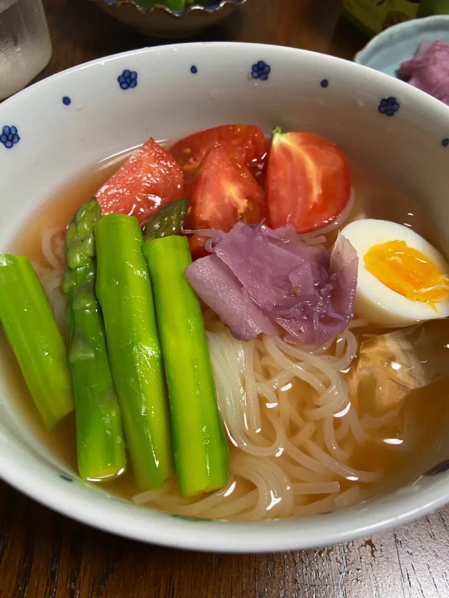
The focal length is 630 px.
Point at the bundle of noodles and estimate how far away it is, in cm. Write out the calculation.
Location: (279, 429)
Endpoints: (259, 518), (299, 348)
Span in the image = sqrt((299 - 259)^2 + (518 - 348)^2) = 175 px
True span: about 5.1 cm
Depth = focal length * true span / span in the image = 630 * 5.1 / 175 = 18.4 cm
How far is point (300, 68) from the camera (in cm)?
20.2
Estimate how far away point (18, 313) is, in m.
0.170
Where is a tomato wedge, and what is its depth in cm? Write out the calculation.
Location: (222, 197)
Endpoints: (195, 258), (237, 159)
Span in the image = sqrt((237 - 195)^2 + (258 - 159)^2) = 108 px
True span: about 3.5 cm
Depth = focal length * true span / span in the image = 630 * 3.5 / 108 = 20.4 cm
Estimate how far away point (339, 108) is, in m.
0.207
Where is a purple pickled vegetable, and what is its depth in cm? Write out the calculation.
Location: (277, 283)
Endpoints: (188, 267), (353, 297)
Span in the image = sqrt((353 - 188)^2 + (297 - 267)^2) = 168 px
True span: about 4.9 cm
Depth = focal length * true span / span in the image = 630 * 4.9 / 168 = 18.4 cm
